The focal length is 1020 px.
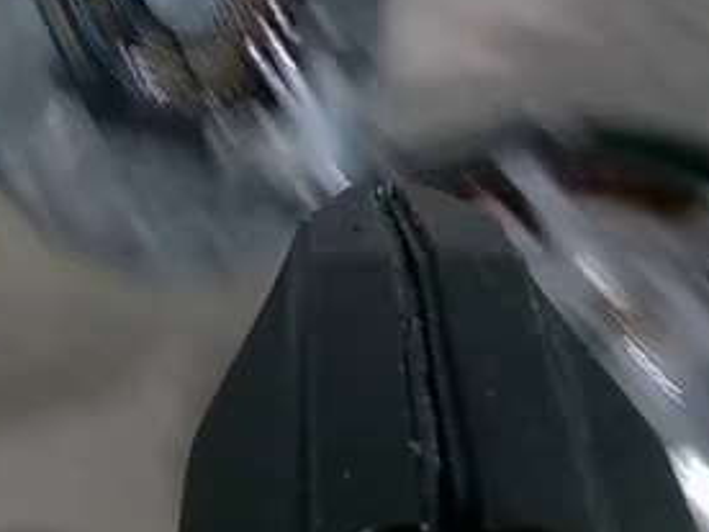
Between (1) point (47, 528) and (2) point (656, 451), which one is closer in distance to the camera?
(2) point (656, 451)

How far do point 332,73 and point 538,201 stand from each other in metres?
0.04

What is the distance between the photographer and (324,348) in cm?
7.1

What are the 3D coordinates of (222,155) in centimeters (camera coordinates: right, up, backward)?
(-1.8, 1.5, -13.5)

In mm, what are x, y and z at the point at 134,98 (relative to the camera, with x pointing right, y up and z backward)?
(-29, 22, -130)

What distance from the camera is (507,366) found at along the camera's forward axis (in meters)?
0.07

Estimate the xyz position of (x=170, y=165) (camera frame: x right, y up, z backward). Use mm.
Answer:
(-24, 13, -132)

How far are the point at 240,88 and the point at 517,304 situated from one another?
0.07 meters

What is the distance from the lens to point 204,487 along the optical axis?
68 mm

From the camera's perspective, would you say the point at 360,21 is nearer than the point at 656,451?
No

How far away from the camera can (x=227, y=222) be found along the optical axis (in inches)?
5.31

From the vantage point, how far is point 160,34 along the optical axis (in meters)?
0.13

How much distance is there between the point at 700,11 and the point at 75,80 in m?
0.19

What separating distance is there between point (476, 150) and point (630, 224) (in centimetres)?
2.5

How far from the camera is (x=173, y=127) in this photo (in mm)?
132

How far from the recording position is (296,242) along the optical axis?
8.3cm

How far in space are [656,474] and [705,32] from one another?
0.21 m

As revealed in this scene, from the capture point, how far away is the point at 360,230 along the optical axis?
0.08 metres

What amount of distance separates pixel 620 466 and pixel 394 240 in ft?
0.08

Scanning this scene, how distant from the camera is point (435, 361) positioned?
70mm
